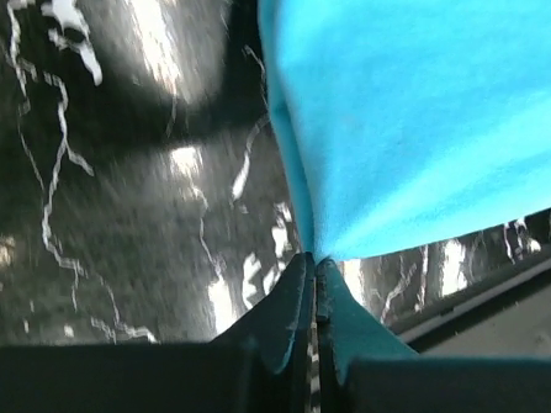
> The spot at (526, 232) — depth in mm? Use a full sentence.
Relative to the camera, the spot at (526, 232) sits at a depth of 304 mm.
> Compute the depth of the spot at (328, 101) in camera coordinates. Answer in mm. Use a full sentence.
Looking through the camera, the spot at (328, 101) is about 161 mm away.
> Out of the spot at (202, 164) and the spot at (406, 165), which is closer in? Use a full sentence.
Of the spot at (202, 164) and the spot at (406, 165), the lower depth value goes to the spot at (406, 165).
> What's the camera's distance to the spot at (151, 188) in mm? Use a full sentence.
The estimated depth of the spot at (151, 188) from the camera is 184 mm.
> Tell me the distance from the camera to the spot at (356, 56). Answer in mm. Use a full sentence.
The camera sees the spot at (356, 56) at a depth of 166 mm.
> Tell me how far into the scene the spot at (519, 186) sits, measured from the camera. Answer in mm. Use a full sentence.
Looking through the camera, the spot at (519, 186) is about 180 mm away.
